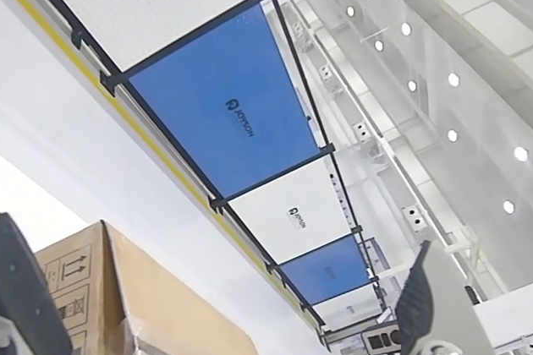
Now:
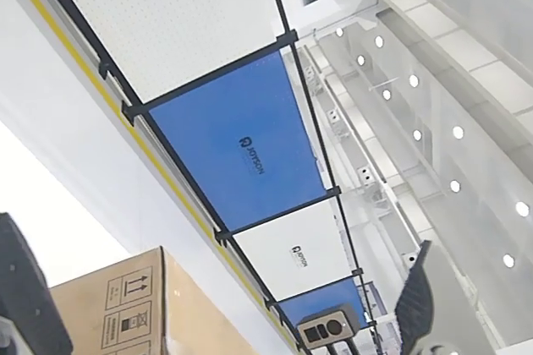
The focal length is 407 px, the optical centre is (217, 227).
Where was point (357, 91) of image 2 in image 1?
[348, 45]
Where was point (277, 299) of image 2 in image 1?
[278, 262]
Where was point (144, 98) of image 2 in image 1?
[122, 66]
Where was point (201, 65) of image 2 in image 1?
[179, 26]
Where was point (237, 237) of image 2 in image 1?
[232, 203]
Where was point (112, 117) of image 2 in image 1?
[90, 89]
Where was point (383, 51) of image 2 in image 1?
out of view
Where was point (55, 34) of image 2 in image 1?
[21, 4]
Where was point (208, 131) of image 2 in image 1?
[192, 96]
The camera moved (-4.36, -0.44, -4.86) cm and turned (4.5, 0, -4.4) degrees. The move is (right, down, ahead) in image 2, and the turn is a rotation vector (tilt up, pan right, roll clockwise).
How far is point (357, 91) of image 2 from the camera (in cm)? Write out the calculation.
In image 1: (348, 45)
Lens distortion: small
Corrected for the turn = (348, 45) rotated by (-4.5, 0, 4.4) degrees = (356, 92)
Disparity in x = 356 − 357 = -1 px, too small to triangulate
Depth ≈ 750.3 cm
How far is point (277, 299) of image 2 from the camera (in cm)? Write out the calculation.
In image 1: (278, 262)
Lens distortion: small
Corrected for the turn = (278, 262) rotated by (-4.5, 0, 4.4) degrees = (275, 299)
Disparity in x = 275 − 277 = -2 px, too small to triangulate
Depth ≈ 428.6 cm
